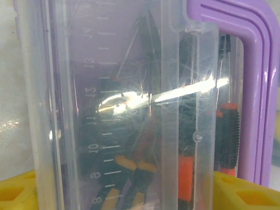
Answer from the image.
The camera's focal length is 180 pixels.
**Which way to the purple handle at x=256, y=70 from the tool tip, left or right?**
right

**Find the distance between the purple handle at x=256, y=70 and the camera. [centimetres]**
9.2

